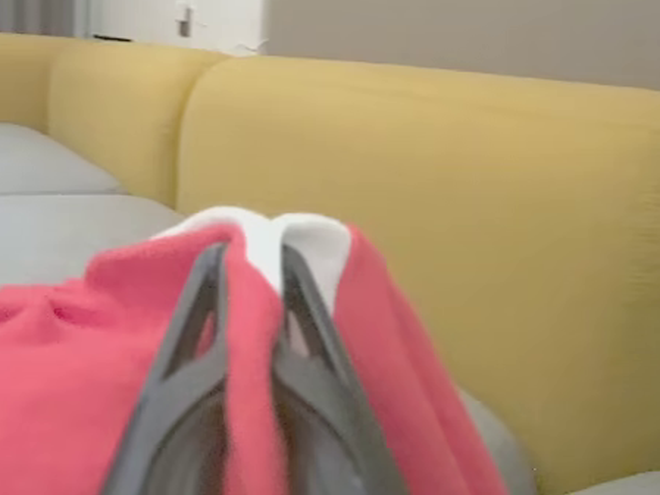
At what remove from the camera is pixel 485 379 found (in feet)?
2.787

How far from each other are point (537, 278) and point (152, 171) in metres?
1.079

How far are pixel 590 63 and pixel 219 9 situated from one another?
1220 millimetres

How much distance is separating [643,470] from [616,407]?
3.25 inches

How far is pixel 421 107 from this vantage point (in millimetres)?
977

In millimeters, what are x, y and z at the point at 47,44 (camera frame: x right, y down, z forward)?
(-1021, -737, 2483)

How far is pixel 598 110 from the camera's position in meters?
0.790

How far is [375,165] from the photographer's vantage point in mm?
1011

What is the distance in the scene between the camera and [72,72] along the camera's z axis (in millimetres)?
2190

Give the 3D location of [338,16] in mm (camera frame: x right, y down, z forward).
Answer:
(19, -512, 1585)

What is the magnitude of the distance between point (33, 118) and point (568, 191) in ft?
7.114

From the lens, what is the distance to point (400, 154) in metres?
0.972

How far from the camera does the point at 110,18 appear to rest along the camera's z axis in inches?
110.93

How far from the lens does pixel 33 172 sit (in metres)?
1.643

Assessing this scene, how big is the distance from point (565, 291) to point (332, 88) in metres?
0.538

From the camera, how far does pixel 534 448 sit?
806 mm

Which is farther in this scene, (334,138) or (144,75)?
(144,75)

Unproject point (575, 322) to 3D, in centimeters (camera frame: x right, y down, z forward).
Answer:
(24.6, 7.5, 76.4)

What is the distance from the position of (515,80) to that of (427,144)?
140 millimetres

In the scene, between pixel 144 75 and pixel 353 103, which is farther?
pixel 144 75
